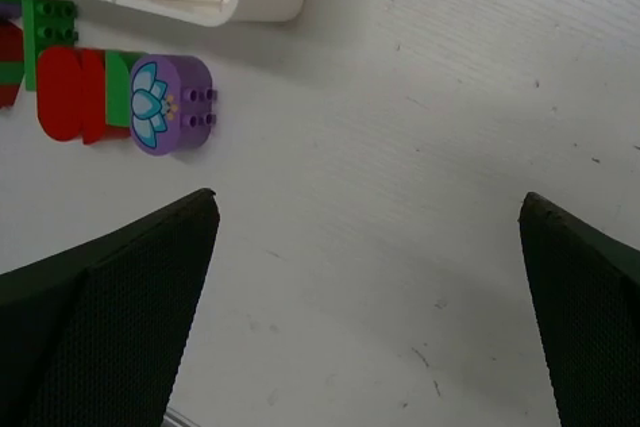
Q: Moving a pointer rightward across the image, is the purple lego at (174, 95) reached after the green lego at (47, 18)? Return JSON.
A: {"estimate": "yes"}
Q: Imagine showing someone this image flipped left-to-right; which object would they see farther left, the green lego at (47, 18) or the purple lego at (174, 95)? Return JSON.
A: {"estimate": "the purple lego"}
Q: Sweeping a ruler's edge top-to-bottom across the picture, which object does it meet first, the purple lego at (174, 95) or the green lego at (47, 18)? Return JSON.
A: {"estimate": "the green lego"}
